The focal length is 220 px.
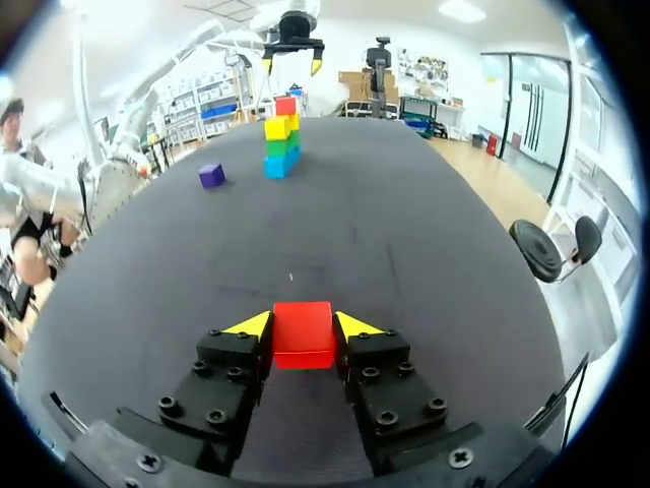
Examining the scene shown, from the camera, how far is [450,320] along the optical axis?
128 mm

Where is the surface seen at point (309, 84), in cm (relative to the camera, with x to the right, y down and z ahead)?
(-3.2, -299.2, 347.6)

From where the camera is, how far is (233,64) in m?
3.03

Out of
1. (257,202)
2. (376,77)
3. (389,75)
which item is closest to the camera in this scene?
(257,202)

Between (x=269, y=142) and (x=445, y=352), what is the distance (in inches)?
13.04

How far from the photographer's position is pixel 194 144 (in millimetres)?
3057

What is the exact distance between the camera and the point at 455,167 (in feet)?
7.46

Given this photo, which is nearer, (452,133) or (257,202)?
(257,202)

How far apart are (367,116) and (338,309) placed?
3906mm

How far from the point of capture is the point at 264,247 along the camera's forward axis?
0.671ft

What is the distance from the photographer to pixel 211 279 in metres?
0.18

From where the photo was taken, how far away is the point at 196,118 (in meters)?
3.41

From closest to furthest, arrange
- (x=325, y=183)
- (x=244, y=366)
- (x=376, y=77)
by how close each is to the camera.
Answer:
1. (x=244, y=366)
2. (x=325, y=183)
3. (x=376, y=77)

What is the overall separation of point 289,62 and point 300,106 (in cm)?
119.3

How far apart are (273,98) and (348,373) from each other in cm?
294.0

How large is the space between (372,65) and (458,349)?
2.82 meters

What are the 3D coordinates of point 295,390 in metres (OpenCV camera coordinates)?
(-0.010, 0.093, 0.105)

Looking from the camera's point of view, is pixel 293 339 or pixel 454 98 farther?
pixel 454 98

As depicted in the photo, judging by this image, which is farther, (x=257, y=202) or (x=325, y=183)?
(x=325, y=183)

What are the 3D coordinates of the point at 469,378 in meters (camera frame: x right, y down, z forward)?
(0.107, 0.096, 0.090)

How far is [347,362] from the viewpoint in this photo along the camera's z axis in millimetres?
67

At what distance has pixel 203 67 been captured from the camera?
317.8cm

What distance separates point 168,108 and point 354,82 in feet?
11.35
